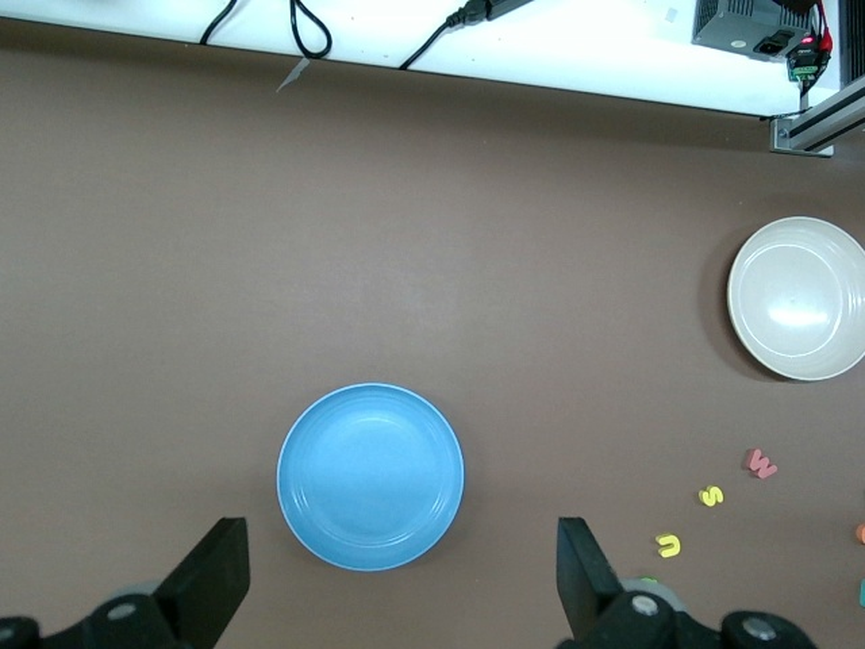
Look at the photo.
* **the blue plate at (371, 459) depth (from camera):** 574 mm
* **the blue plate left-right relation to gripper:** Left
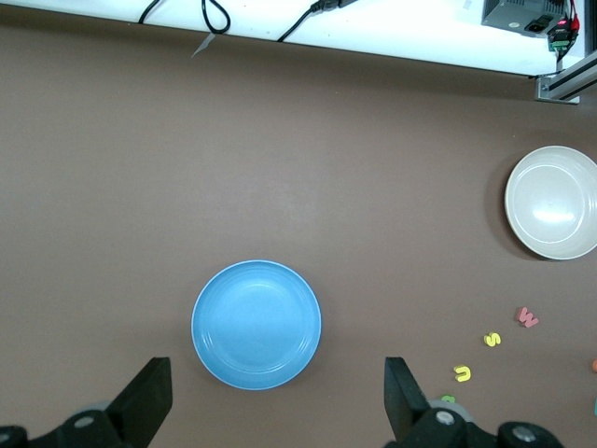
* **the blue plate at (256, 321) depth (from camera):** 570 mm
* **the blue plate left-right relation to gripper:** Left
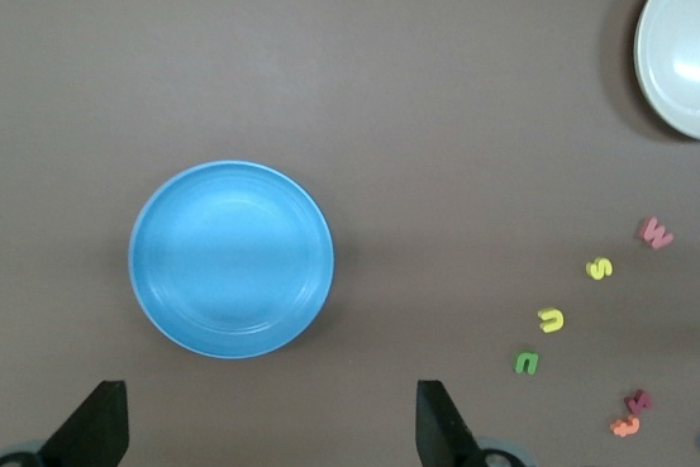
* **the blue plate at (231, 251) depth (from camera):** 496 mm
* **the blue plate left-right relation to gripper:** Left
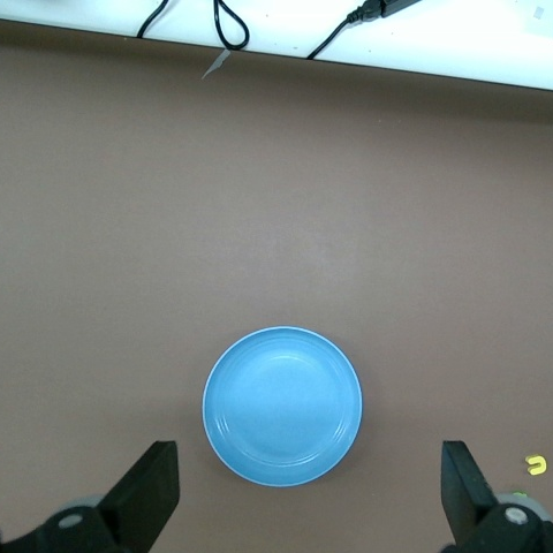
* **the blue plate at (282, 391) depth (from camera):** 574 mm
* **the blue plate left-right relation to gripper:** Left
